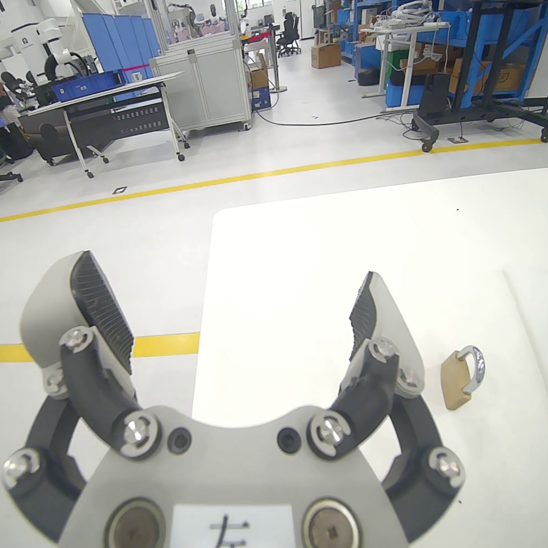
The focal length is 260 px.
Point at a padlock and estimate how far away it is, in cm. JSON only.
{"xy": [462, 379], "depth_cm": 21.5}
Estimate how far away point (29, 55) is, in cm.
301.2
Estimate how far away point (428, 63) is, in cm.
246.0
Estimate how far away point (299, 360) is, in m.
0.291
